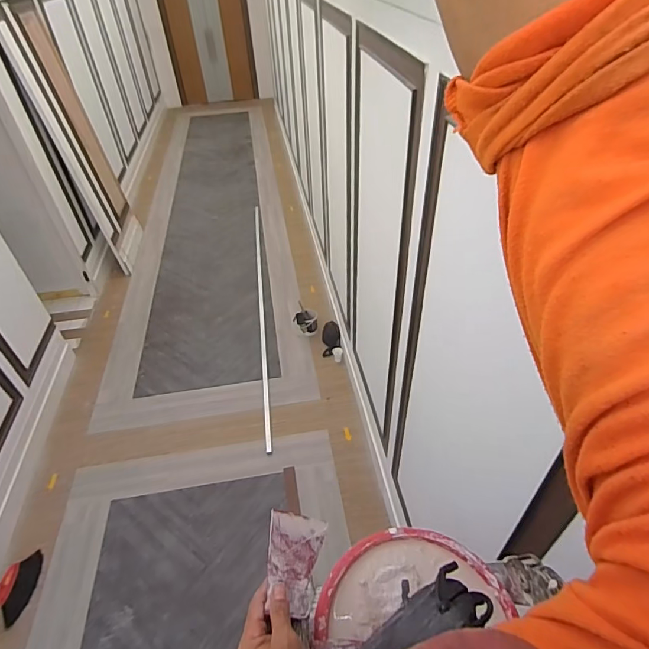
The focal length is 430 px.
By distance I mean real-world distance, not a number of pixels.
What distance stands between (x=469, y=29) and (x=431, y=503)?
6.902 ft

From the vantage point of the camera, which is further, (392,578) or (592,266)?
(392,578)

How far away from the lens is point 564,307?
185 millimetres

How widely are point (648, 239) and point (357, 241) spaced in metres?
2.621

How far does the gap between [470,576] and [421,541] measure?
0.293 feet

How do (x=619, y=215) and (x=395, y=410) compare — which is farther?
(x=395, y=410)

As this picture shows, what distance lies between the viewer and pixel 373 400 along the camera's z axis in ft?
9.626

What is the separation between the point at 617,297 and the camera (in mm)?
169

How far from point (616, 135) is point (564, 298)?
0.069 meters

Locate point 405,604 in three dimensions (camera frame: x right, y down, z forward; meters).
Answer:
(0.074, 0.257, 0.397)

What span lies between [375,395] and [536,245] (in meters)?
2.738

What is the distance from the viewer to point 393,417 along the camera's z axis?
2.335m

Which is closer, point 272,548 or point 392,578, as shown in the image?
point 272,548

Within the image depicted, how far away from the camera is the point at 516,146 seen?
209mm

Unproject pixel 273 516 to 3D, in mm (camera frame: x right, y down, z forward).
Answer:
(-68, 255, 574)

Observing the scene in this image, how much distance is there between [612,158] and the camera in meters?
0.176

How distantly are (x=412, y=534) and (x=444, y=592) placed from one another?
1.268 ft

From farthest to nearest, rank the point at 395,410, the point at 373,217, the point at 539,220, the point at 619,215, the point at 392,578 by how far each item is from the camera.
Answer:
the point at 373,217 > the point at 395,410 > the point at 392,578 > the point at 539,220 > the point at 619,215

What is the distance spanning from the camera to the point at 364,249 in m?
2.707

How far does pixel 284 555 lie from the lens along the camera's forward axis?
56.2 cm

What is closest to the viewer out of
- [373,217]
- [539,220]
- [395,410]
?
[539,220]

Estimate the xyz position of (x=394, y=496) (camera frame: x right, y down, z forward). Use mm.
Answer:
(432, 1060, 2670)

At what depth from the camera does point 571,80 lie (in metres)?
0.178
